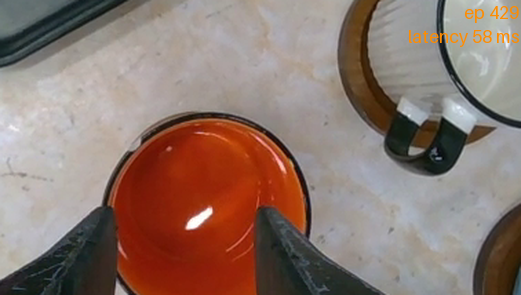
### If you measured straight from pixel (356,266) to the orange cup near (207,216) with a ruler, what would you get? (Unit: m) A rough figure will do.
0.09

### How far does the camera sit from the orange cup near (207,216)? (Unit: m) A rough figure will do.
0.33

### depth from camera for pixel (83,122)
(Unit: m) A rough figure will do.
0.32

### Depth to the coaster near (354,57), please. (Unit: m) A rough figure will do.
0.34

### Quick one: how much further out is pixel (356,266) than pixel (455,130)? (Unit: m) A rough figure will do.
0.10

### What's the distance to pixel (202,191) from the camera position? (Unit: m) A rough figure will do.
0.33

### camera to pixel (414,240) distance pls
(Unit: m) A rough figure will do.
0.36

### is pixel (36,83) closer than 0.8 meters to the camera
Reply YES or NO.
YES.

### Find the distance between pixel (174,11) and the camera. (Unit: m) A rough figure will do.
0.33

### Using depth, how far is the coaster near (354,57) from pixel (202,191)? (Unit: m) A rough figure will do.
0.11

